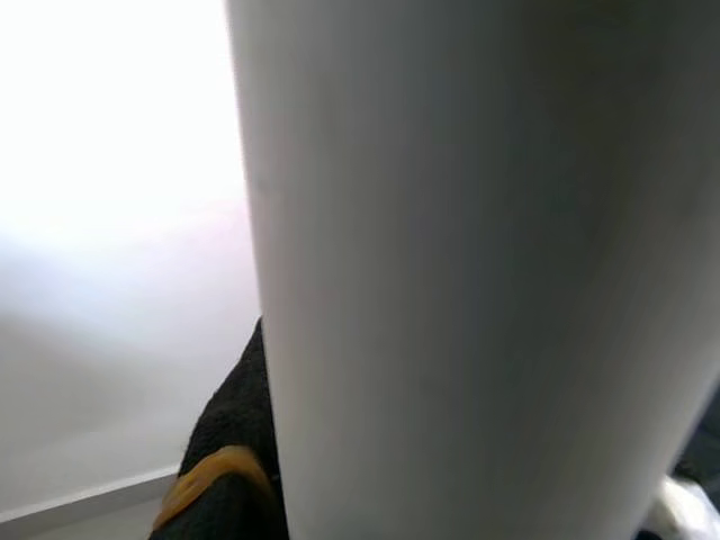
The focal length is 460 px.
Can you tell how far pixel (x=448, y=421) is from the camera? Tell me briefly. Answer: It's about 5.4 centimeters away.
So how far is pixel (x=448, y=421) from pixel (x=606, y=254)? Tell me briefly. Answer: Around 2.6 centimeters, point to point.
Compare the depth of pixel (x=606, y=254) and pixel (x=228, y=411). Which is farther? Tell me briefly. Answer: pixel (x=228, y=411)
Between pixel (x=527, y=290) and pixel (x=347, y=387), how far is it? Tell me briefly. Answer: 2.5 centimeters
